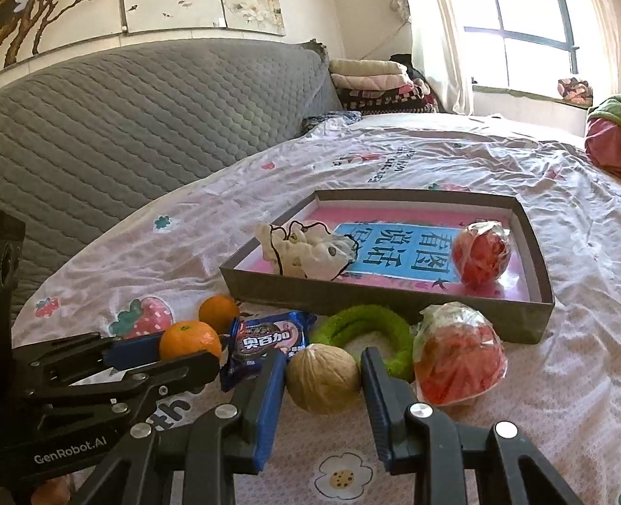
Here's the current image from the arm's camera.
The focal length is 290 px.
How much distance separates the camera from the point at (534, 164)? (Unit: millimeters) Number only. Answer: 495
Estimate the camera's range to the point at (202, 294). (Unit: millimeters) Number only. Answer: 310
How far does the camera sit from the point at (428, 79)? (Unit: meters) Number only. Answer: 2.041
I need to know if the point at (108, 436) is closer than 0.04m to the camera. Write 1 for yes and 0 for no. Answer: 0
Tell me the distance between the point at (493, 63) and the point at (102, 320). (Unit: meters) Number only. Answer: 3.702
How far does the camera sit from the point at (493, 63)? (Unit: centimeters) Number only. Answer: 220.1
